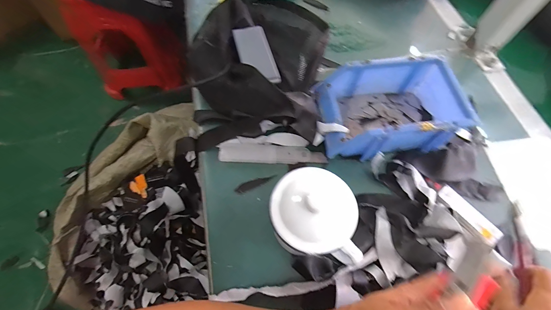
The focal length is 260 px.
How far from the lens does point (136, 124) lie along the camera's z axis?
758 mm

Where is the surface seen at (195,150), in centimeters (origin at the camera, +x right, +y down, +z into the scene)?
(-11.8, -0.7, 37.5)

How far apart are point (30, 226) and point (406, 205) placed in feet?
4.892

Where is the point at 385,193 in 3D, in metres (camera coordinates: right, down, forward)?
(0.151, 0.053, 0.352)

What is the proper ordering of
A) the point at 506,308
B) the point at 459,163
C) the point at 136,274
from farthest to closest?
the point at 136,274 > the point at 459,163 > the point at 506,308

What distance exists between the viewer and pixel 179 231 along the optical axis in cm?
68.6

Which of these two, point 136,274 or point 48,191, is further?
point 48,191

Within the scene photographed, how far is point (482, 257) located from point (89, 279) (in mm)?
948

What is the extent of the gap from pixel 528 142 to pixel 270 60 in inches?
16.19

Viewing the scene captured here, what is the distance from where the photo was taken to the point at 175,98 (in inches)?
54.89

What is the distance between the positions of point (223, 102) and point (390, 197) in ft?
0.879

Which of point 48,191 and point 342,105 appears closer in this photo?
point 342,105

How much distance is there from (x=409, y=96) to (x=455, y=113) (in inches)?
3.35

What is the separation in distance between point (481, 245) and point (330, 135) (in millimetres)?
223

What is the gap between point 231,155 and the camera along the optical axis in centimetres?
36.2

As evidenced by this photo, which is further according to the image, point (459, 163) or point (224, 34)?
point (224, 34)

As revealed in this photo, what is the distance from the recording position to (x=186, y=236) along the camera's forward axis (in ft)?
2.234

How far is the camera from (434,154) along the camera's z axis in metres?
0.360

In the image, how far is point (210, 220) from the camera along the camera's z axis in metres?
0.329

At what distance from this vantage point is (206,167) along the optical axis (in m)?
0.363

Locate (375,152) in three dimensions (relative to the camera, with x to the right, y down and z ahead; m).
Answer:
(0.134, -0.004, 0.343)

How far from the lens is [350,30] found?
1.646 feet

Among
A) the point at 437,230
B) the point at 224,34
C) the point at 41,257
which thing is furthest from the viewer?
the point at 41,257
